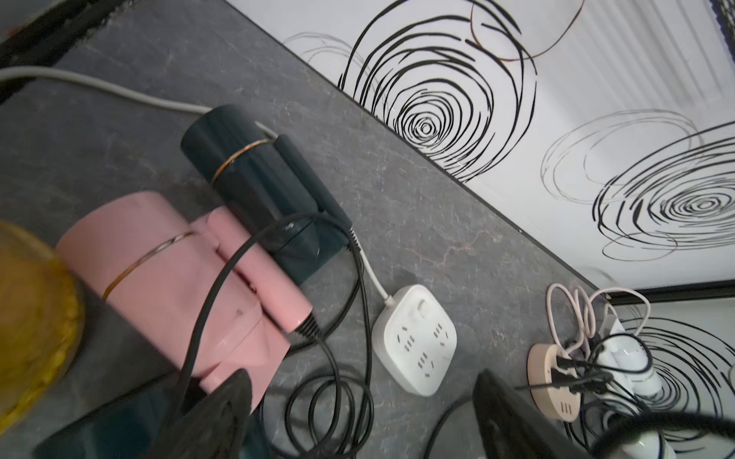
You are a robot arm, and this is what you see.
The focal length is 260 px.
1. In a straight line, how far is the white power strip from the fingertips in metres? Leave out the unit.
0.222
